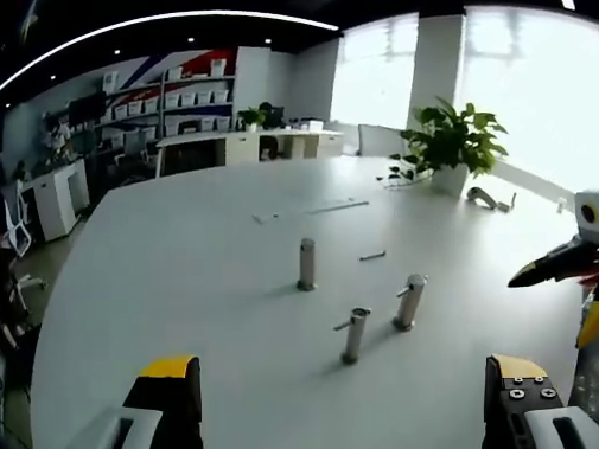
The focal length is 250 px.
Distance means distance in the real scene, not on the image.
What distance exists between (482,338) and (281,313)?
0.251 m

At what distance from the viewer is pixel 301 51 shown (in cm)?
466.8

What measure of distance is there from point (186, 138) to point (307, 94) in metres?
2.862

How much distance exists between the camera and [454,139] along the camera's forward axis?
704 mm

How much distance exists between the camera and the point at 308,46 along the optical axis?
14.527ft

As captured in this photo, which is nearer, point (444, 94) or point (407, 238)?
point (407, 238)

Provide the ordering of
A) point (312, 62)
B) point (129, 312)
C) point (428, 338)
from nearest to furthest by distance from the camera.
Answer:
point (428, 338)
point (129, 312)
point (312, 62)

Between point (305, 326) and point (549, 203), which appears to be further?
point (549, 203)

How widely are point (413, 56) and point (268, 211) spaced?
3.319 m

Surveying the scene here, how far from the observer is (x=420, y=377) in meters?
0.189

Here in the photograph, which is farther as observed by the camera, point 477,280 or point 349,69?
point 349,69

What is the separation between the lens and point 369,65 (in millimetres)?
3229

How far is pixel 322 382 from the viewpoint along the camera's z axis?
195 millimetres

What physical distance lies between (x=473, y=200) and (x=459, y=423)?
2.799 ft

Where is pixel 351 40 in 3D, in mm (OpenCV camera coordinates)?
(734, -3206, 3407)

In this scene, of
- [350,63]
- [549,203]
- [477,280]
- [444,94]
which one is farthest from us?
[350,63]

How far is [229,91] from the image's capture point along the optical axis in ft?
15.244

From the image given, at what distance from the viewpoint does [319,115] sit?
4.503 m

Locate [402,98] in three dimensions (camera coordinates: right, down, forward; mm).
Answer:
(1299, -1727, 2853)

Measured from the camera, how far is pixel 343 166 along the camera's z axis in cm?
106.4

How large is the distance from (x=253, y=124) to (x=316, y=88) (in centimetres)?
206.5

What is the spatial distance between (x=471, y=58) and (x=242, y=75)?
170.82 inches

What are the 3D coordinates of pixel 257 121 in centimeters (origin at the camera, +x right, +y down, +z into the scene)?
(-59.0, -138.8, 315.6)
